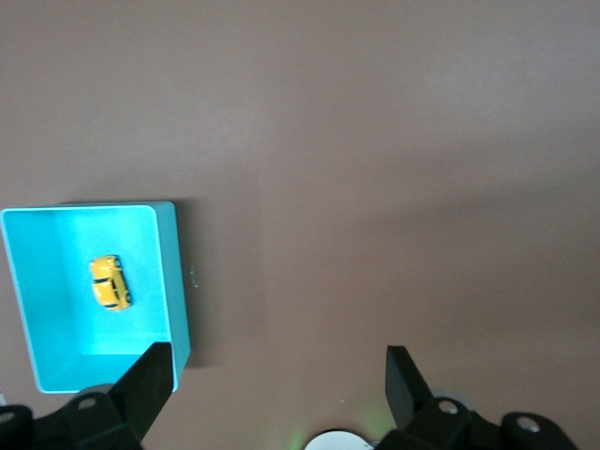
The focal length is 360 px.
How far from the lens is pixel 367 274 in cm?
66.0

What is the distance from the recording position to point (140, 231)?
0.652m

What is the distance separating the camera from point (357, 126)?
23.76 inches

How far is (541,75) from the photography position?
58.0 cm

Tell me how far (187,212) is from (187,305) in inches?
6.99

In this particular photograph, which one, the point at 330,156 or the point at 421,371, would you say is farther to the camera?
the point at 421,371

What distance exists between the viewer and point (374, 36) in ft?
1.878

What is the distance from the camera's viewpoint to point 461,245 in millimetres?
645

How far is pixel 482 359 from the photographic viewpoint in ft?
2.276

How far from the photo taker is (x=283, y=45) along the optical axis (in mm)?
578

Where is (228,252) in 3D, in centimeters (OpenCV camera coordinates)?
(-13.5, 4.3, 65.7)

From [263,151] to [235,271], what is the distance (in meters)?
0.222

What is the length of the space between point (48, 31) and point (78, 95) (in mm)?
103

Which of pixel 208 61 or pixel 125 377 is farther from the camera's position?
pixel 208 61

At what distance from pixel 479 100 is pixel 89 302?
0.784 m

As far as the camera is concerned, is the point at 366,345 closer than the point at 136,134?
No

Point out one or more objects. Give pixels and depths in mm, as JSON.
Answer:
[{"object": "yellow beetle car", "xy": [109, 283], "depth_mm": 640}, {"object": "teal bin", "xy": [177, 281], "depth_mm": 636}]

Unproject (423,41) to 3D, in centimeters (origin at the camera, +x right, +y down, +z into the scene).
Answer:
(19.1, -29.8, 57.3)
